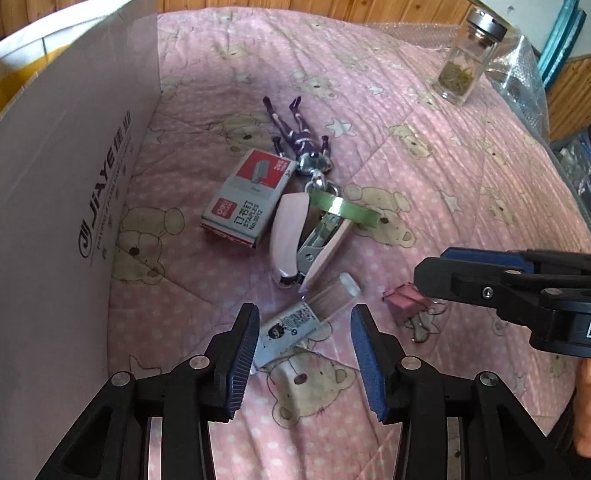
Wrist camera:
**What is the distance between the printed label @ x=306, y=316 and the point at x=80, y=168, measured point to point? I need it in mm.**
137mm

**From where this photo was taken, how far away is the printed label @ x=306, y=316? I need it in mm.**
143mm

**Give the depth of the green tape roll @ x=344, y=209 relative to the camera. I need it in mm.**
154mm

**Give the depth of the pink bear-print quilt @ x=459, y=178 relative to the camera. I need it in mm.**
251mm

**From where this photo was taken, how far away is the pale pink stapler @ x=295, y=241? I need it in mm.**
150mm

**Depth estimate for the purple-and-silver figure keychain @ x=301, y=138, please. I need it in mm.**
208mm

